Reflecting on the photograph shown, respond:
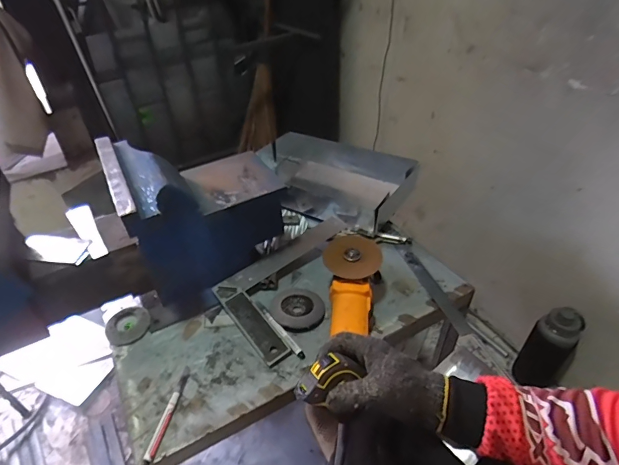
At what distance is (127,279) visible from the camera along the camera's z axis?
63.8 cm

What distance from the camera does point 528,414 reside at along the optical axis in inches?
16.79

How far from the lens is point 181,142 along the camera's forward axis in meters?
1.72

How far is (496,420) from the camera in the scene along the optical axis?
42.5 centimetres

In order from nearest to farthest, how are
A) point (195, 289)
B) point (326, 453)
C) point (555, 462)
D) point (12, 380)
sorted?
point (555, 462) < point (195, 289) < point (326, 453) < point (12, 380)

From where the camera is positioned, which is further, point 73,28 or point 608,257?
point 73,28

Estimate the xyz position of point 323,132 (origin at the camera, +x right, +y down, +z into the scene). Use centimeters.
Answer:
(5.3, -41.0, 163.9)

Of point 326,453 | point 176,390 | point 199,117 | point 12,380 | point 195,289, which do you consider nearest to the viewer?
point 176,390

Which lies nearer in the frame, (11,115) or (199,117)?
(11,115)

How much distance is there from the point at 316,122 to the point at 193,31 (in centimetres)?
58.0

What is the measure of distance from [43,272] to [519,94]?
1101 millimetres

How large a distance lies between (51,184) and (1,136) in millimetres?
217

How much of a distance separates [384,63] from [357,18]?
22.3 cm

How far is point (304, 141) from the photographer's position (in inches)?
41.65

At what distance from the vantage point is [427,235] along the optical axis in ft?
4.87

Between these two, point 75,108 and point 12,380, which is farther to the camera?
point 75,108

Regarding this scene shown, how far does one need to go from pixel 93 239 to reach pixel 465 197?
3.500 feet

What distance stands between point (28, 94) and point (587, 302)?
1772mm

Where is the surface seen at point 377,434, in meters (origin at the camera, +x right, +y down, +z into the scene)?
(0.096, 0.285, 0.567)

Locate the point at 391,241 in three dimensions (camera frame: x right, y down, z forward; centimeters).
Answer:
(16.6, 1.8, 82.7)

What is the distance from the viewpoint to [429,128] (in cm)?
127.1

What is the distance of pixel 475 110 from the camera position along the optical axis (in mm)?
1181

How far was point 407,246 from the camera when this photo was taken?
817mm
